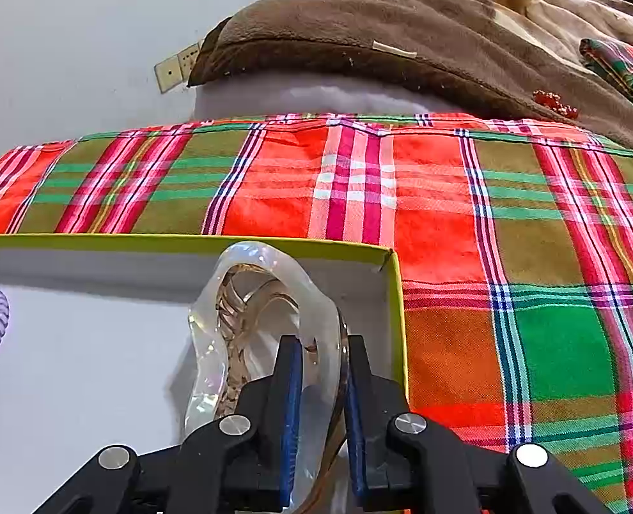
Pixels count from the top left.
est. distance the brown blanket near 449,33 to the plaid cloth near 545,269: 31 centimetres
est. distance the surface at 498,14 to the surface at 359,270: 52 centimetres
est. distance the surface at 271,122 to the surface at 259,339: 18 centimetres
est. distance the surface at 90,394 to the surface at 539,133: 31 centimetres
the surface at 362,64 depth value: 30 centimetres
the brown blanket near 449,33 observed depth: 35 centimetres
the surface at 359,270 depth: 14 centimetres
